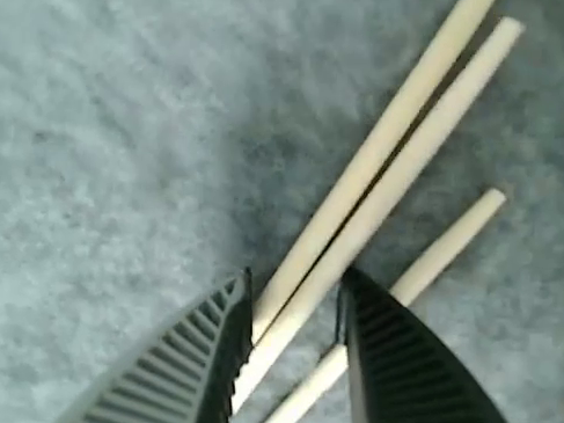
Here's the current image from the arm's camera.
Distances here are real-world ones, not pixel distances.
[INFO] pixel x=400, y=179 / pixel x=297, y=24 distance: 4.2 cm
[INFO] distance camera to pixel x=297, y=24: 11.6 cm
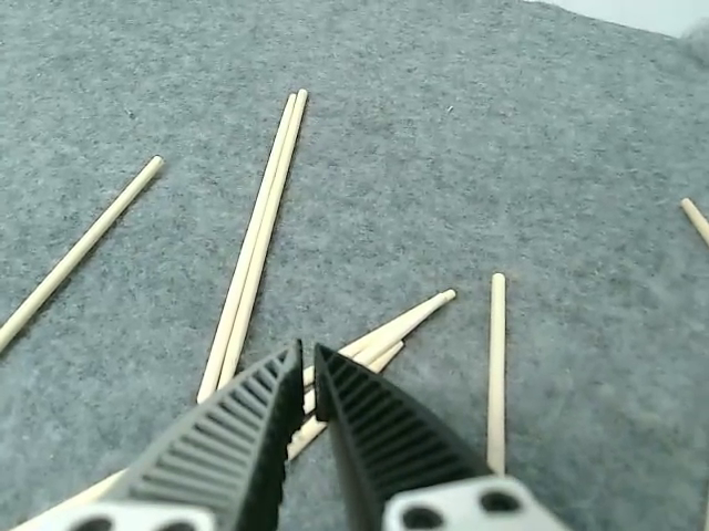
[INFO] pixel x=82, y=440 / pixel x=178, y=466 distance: 11.7 cm
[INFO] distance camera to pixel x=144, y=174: 25.6 cm
